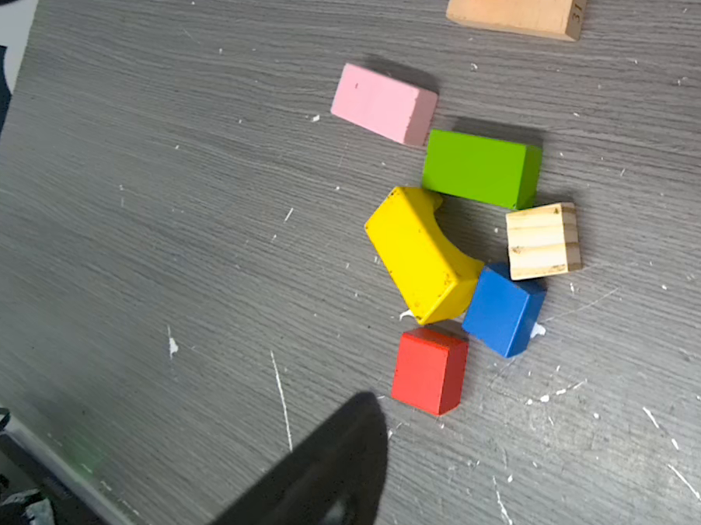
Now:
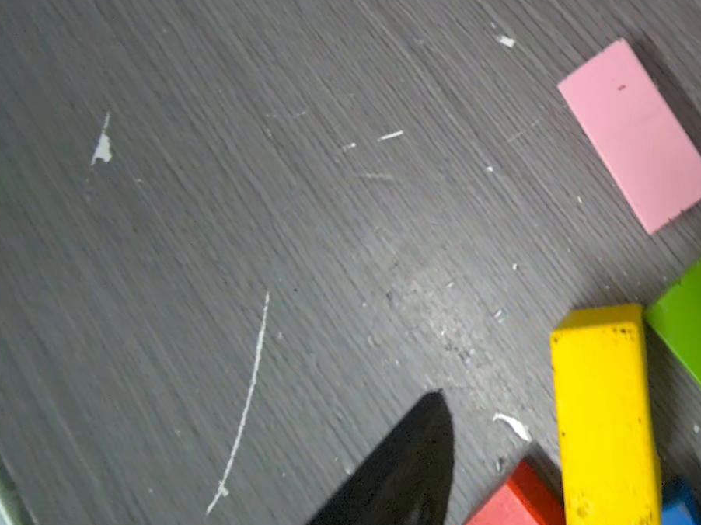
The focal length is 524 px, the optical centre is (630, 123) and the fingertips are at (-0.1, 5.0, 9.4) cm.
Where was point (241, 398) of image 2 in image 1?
[282, 422]
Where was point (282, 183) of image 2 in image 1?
[254, 287]
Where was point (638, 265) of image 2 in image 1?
[420, 169]
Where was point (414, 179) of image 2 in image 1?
[308, 226]
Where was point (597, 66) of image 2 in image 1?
[341, 86]
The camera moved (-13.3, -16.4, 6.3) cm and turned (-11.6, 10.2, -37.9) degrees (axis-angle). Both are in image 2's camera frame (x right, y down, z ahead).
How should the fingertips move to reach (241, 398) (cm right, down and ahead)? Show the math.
Match in image 1: (282, 422)
Lens distortion: small
Without the rotation = (282, 422) rotated by (11.6, -10.2, 37.9) degrees = (58, 9)
Disparity in y = 9 - 398 = -389 px
Pixels from centre = 9 - 123 = -114 px
Depth = (focal length * move down - pixels from centre * move ahead) / disparity = (524 * (-16.4) - (-114) * 6.3) / (-389) = (-8593.6 - (-718.2)) / (-389) = -7875.4 / (-389) = 20.2 cm
Right of the camera ≈ -15.0 cm
Down from the camera ≈ 10.0 cm
From the fingertips = (right, down, depth) - fingertips = (-15.0, 10.0, 20.2) - (-0.1, 5.0, 9.4) = (-14.9, 5.0, 10.8) cm
Between the fingers? no
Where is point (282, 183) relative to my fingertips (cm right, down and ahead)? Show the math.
Match in image 1: (254, 287)
Lens distortion: small
Without the rotation = (254, 287) rotated by (11.6, -10.2, 37.9) degrees = (101, -141)
Disparity in y = -141 - 183 = -324 px
Pixels from centre = -141 - 123 = -264 px
Depth = (focal length * move down - pixels from centre * move ahead) / disparity = (524 * (-16.4) - (-264) * 6.3) / (-324) = (-8593.6 - (-1663.2)) / (-324) = -6930.4 / (-324) = 21.4 cm
Right of the camera ≈ -14.2 cm
Down from the camera ≈ 2.3 cm
From the fingertips = (right, down, depth) - fingertips = (-14.2, 2.3, 21.4) - (-0.1, 5.0, 9.4) = (-14.1, -2.7, 12.0) cm
Between the fingers? no
